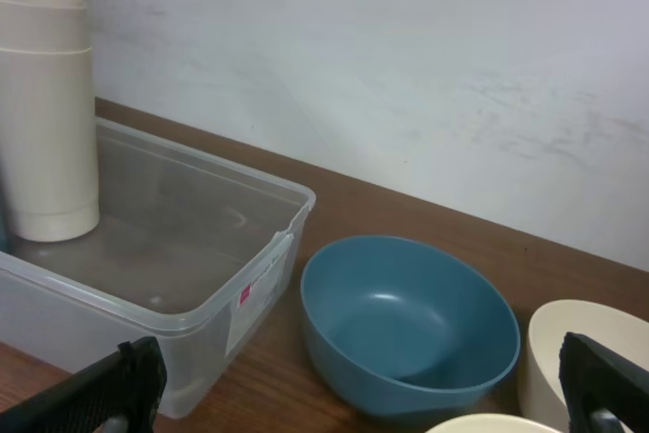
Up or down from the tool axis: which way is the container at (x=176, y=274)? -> down
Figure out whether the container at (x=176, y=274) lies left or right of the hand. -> left
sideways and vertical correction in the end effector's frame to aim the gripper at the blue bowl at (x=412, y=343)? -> 5.2 cm to the right; 17.5 cm down
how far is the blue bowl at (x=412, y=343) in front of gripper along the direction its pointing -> 19.5 cm
